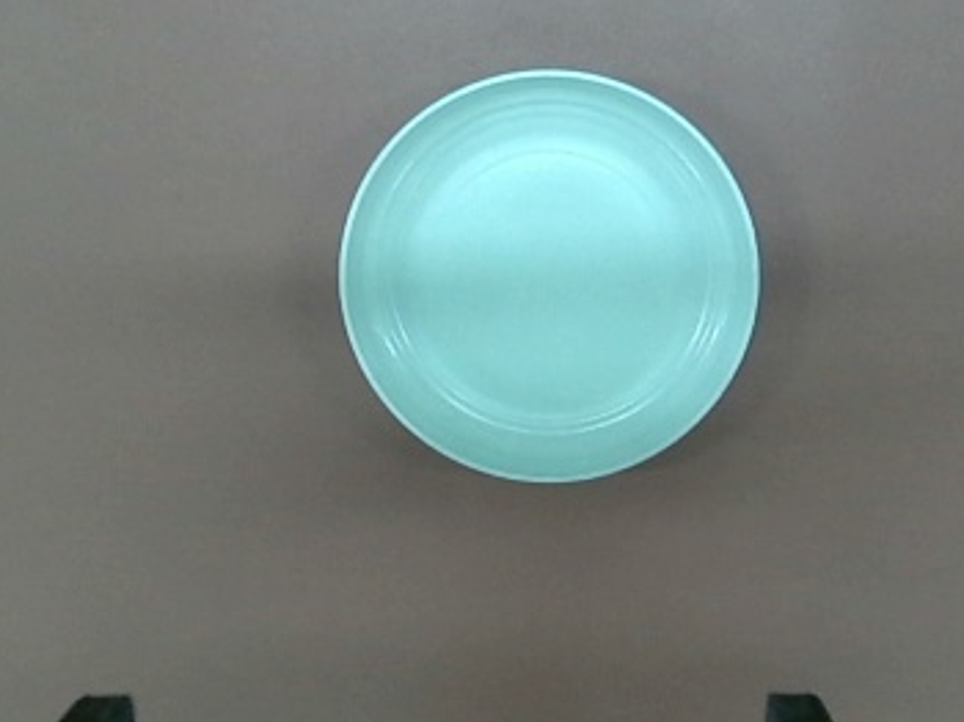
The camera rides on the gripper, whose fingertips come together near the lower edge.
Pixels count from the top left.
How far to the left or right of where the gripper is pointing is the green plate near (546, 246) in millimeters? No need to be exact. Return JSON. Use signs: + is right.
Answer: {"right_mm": 22}
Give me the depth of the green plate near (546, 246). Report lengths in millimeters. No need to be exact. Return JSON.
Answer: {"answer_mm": 519}
